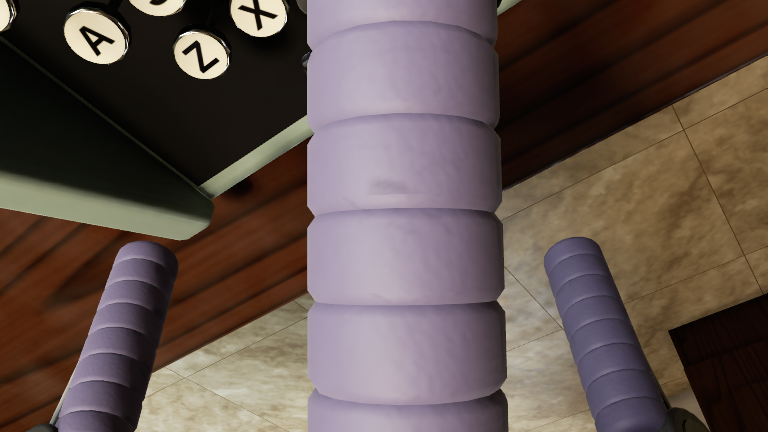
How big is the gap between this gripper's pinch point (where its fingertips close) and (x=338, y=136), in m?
0.090

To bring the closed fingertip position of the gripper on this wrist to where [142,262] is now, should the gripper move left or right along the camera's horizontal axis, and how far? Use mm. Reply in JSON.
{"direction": "left", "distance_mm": 49}

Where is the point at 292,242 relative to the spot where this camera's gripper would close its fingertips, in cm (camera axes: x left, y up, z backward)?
(3.7, -2.4, -14.9)

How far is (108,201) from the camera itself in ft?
0.613

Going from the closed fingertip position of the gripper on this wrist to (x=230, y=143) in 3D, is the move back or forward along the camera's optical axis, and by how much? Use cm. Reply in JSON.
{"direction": "forward", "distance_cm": 8.0}

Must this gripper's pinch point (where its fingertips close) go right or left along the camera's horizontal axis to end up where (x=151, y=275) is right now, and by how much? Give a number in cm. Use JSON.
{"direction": "left", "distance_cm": 4.7}

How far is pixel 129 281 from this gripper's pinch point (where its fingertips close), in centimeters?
5.7

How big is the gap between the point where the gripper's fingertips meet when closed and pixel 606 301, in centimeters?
6.0

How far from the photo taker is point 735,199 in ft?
4.445

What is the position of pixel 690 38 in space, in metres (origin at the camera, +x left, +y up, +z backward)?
(-0.105, 0.061, -0.216)

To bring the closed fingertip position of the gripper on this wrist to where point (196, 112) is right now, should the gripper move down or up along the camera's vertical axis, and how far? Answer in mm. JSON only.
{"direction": "up", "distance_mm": 21}

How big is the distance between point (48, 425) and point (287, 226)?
164 millimetres

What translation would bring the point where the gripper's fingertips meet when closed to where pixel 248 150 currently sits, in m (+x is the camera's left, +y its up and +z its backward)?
(0.042, 0.010, -0.083)

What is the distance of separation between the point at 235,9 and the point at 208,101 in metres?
0.060

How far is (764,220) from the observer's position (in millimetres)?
1406

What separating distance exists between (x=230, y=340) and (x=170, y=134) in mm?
1516

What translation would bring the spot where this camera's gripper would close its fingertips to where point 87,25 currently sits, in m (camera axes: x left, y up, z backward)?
(0.060, 0.029, -0.004)

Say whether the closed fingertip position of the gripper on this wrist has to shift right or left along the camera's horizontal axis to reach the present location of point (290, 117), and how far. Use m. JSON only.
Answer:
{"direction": "left", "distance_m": 0.027}

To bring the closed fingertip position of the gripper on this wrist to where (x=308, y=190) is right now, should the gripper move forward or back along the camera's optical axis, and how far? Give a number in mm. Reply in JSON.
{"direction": "back", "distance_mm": 86}

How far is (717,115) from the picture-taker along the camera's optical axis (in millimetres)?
1193
